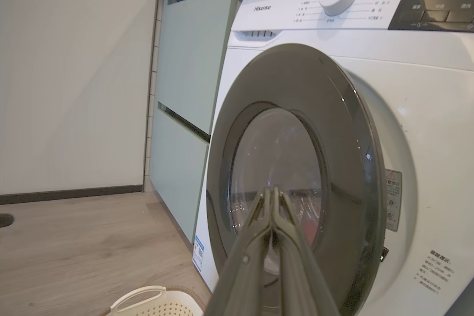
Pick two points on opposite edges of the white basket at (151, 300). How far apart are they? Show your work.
True size ≈ 17.6 cm
Edges: (116, 300), (195, 300)
Apparent size = 195 - 116 = 79 px
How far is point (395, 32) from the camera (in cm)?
27.4
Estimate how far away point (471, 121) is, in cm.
22.5
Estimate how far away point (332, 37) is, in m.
0.339
